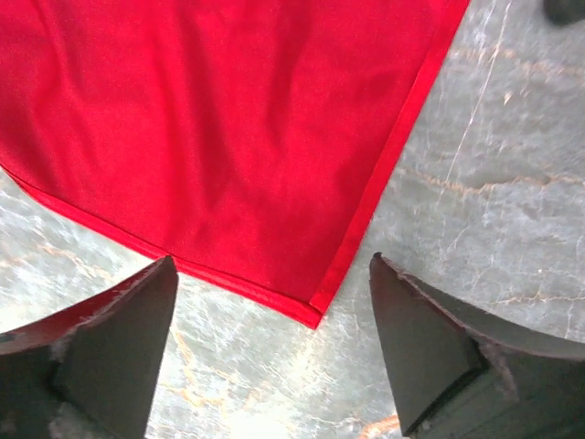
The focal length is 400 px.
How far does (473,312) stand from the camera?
0.095m

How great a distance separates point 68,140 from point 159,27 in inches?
3.14

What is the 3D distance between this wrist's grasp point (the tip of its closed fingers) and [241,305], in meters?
0.078

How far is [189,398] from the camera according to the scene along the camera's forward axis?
0.232 m

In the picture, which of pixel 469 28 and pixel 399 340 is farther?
pixel 469 28

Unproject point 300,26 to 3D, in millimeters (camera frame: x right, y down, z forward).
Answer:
(4, -93, 190)

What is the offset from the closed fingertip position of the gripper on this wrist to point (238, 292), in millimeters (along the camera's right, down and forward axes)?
(-22, 22, 66)

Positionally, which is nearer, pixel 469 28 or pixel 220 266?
pixel 469 28

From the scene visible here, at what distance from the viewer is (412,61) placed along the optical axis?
0.187m

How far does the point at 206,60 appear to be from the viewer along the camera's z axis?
0.198 m

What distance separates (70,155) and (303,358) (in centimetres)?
17.2

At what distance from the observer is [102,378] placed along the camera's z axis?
8.5 centimetres

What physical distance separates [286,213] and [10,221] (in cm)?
16.5

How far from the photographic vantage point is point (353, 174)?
0.199 meters

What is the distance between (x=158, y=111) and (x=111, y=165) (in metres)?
0.041

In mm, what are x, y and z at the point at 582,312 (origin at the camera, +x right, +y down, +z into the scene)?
(143, 46, 198)

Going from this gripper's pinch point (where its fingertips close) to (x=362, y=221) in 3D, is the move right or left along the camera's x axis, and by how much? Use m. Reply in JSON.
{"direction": "right", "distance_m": 0.043}

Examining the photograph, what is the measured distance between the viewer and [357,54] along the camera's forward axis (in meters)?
0.189

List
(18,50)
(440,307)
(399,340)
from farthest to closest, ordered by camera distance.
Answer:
(18,50) > (399,340) > (440,307)

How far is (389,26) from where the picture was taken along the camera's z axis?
18.6 cm

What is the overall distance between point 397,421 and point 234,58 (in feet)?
0.695

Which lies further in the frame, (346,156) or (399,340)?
(346,156)

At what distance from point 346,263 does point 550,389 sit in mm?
153

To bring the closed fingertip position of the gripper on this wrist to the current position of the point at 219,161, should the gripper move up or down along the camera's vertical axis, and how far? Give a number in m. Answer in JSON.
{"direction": "up", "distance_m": 0.048}

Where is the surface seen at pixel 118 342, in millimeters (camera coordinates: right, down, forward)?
(-42, 30, 94)

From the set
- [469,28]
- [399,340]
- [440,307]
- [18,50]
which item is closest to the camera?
[440,307]

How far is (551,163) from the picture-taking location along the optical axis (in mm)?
188
